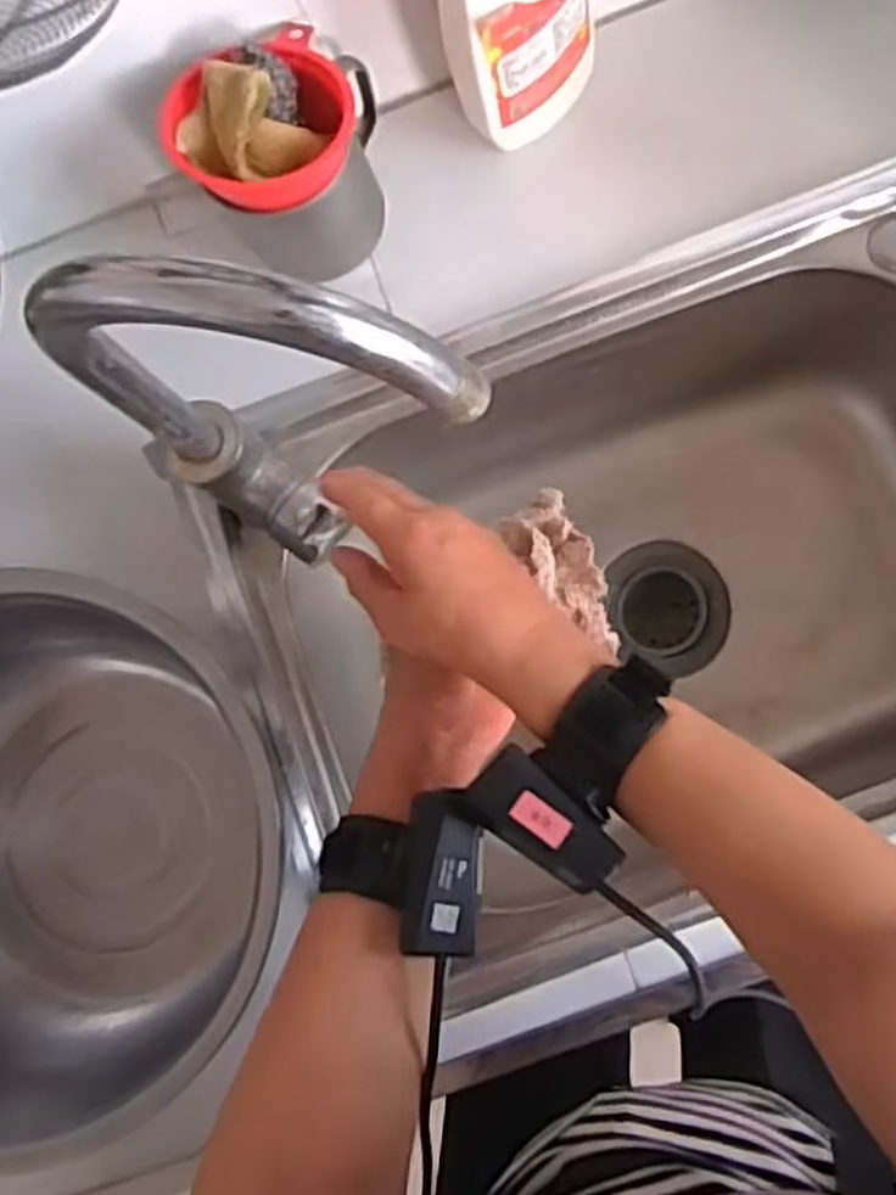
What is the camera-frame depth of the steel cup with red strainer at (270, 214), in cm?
57.3
